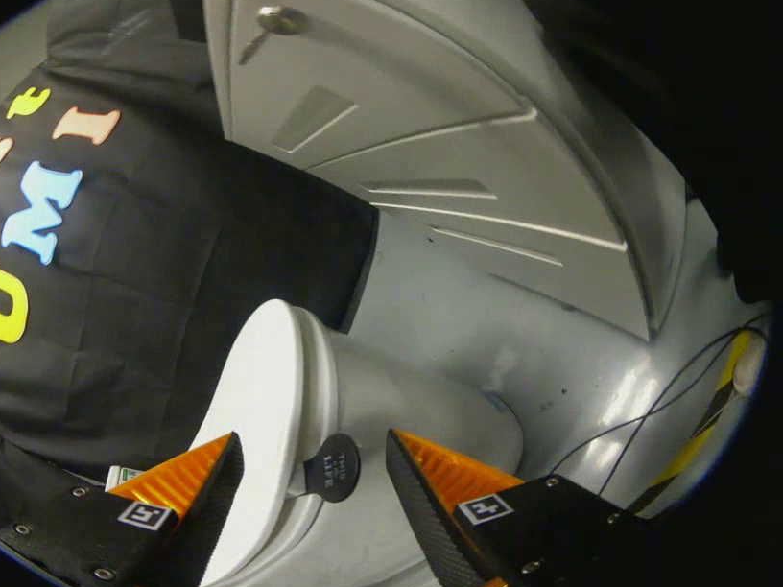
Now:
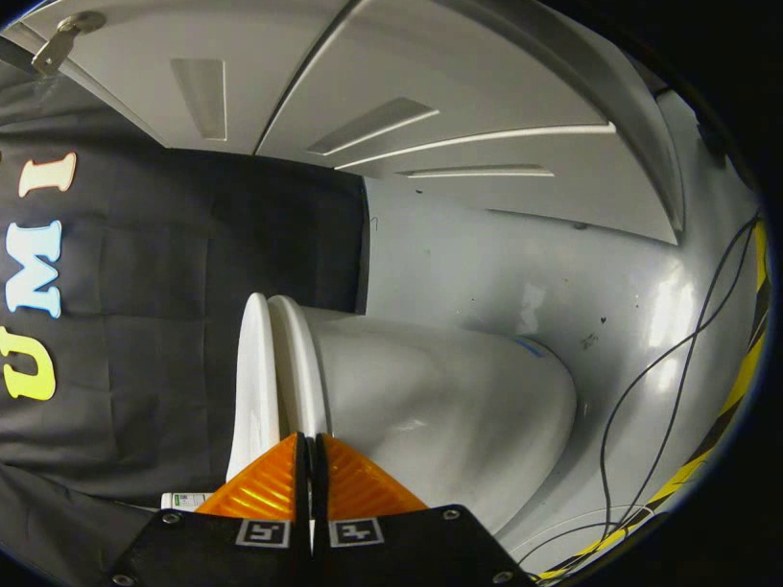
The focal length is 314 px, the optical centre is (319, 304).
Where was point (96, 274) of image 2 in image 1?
[98, 233]
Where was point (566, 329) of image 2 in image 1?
[529, 393]
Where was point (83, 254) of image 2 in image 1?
[93, 210]
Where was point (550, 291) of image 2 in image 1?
[523, 357]
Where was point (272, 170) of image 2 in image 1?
[300, 181]
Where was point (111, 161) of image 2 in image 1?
[151, 130]
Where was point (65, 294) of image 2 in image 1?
[61, 244]
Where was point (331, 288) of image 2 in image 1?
[321, 307]
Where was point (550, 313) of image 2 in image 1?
[518, 377]
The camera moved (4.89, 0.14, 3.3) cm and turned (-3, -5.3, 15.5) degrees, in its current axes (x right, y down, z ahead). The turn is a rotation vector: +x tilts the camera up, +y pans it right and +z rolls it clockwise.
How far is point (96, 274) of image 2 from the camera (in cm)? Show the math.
Match in image 1: (98, 233)
Lens distortion: too large to triangulate
Estimated depth ≈ 82.7 cm
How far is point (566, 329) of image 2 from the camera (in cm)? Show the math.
Match in image 1: (529, 393)
Lens distortion: too large to triangulate
Estimated depth ≈ 33.3 cm
